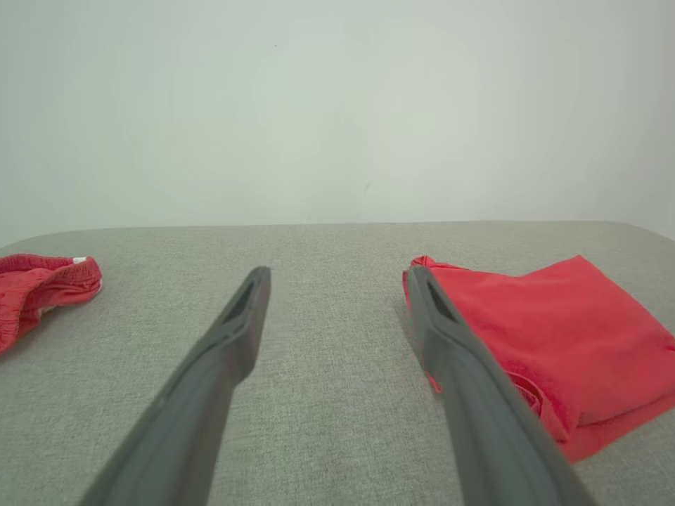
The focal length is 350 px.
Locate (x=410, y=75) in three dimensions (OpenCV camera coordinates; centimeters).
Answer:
(13.1, -32.2, 61.5)

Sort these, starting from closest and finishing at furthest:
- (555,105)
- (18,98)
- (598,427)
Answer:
(598,427) → (18,98) → (555,105)

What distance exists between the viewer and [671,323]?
322mm

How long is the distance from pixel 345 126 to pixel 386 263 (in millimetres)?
361

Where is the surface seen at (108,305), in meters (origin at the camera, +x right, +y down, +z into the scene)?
(-0.199, 0.046, 0.296)

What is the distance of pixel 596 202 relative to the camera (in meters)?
0.802

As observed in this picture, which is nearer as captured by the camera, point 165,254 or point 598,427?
point 598,427

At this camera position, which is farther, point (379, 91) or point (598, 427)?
point (379, 91)

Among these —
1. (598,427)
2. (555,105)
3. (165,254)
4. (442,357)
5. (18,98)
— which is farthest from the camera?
(555,105)

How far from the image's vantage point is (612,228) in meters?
0.571

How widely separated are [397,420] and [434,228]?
1.076 feet

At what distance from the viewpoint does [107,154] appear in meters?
0.595

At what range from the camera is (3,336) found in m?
0.229

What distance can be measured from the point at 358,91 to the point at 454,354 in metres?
0.622

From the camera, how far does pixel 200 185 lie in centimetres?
64.5

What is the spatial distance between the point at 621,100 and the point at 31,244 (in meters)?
1.060

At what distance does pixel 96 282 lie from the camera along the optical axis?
30.2 cm

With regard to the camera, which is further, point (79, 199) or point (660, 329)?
point (79, 199)

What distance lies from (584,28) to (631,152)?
0.307 m

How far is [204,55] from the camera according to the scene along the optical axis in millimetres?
551

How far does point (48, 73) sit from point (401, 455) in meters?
0.719

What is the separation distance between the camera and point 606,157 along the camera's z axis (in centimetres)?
75.1

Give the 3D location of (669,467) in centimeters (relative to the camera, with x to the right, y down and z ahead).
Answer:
(20.1, 13.1, 20.3)
